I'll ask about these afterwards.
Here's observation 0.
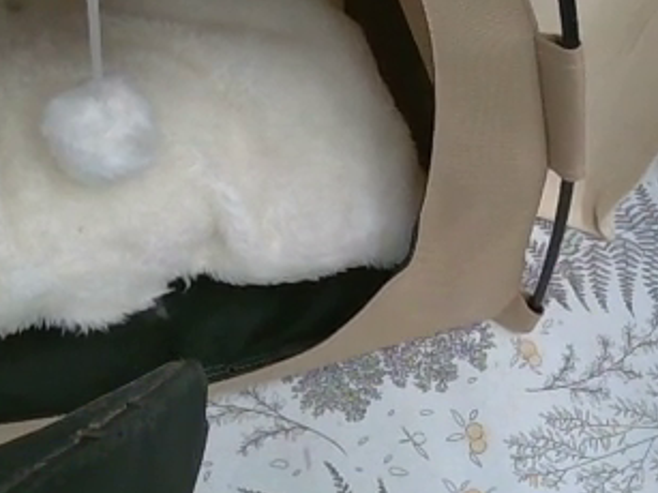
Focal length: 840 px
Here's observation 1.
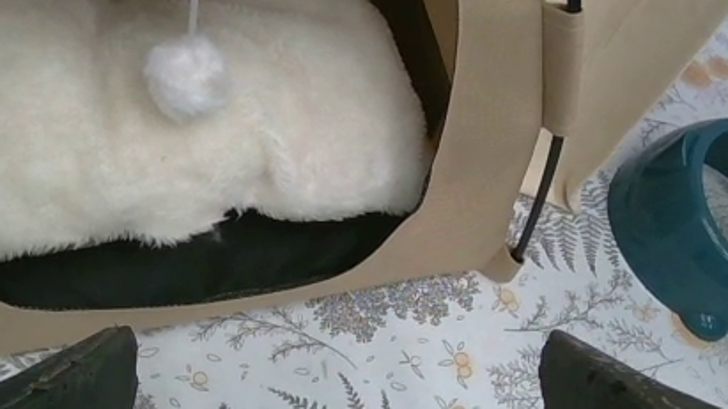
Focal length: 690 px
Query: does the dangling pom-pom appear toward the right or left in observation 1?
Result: left
